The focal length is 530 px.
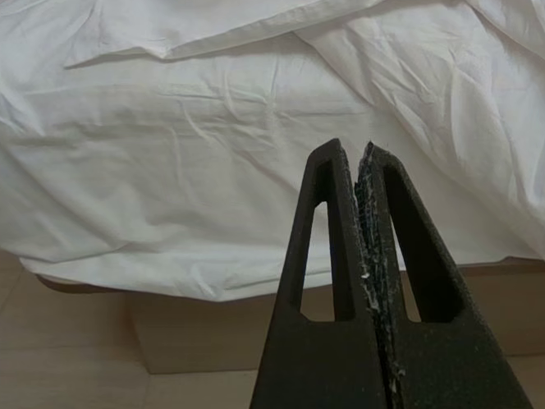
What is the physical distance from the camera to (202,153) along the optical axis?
1.892ft

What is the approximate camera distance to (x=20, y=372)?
3.026 feet

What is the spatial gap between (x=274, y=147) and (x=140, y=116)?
0.142 meters

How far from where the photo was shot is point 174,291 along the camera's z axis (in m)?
0.636

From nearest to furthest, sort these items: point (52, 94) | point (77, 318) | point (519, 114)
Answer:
point (519, 114) → point (52, 94) → point (77, 318)

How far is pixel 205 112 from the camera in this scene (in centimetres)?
55.2

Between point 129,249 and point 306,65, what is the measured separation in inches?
11.89

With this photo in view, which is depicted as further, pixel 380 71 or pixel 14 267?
pixel 14 267

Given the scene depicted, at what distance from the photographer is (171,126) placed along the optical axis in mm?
563

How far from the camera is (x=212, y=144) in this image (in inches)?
22.48

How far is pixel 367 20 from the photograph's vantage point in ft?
1.628

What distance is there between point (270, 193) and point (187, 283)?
0.481 feet

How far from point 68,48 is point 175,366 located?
1.737 ft

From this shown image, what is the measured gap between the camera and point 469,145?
1.582 feet

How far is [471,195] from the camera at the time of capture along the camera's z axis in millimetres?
562

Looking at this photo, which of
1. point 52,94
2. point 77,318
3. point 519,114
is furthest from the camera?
point 77,318

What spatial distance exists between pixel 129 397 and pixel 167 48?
577mm

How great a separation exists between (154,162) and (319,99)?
0.194m

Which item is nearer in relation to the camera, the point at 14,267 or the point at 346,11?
the point at 346,11

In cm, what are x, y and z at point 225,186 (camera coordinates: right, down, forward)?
(-5.3, -2.1, 59.8)

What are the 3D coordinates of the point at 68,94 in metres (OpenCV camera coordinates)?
(-0.211, -0.114, 0.563)

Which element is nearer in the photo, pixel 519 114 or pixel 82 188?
pixel 519 114

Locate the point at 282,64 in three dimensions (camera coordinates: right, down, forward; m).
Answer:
(0.010, -0.143, 0.539)
